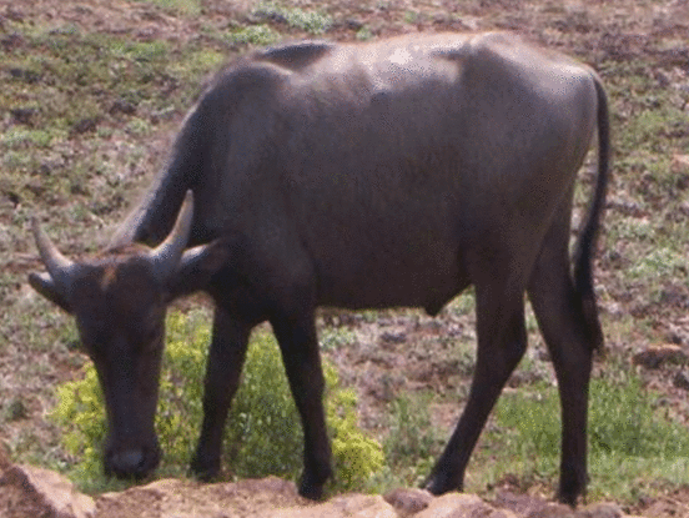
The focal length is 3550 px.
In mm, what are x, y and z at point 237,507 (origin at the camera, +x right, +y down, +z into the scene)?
(-325, 757, 10835)

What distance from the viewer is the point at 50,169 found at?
24.8 meters

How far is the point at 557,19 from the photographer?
113 feet

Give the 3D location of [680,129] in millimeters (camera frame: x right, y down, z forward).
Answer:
(2665, -1029, 28144)

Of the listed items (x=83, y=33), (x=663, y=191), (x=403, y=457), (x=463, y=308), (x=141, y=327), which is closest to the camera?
(x=141, y=327)

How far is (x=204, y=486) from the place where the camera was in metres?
11.5

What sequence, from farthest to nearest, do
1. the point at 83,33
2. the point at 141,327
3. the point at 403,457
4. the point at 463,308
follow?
the point at 83,33
the point at 463,308
the point at 403,457
the point at 141,327

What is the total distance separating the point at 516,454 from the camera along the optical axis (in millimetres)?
17242

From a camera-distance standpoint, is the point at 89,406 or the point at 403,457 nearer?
the point at 89,406

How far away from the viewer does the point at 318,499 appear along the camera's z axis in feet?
45.8

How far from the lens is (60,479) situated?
1099cm

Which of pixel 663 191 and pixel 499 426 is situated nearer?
pixel 499 426

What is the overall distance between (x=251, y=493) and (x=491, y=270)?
3.63 m

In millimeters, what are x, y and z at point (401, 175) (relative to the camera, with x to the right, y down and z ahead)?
(234, -345, 14657)

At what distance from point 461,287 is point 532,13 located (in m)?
20.0

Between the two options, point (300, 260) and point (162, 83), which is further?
point (162, 83)

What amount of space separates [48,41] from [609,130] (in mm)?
15322

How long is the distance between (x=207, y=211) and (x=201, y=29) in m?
18.1

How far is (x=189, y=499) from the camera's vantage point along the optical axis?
1095cm

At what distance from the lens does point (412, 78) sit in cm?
1477

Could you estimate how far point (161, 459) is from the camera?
13.8m

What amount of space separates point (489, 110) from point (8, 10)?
18183 millimetres

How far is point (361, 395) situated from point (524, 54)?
14.2 ft
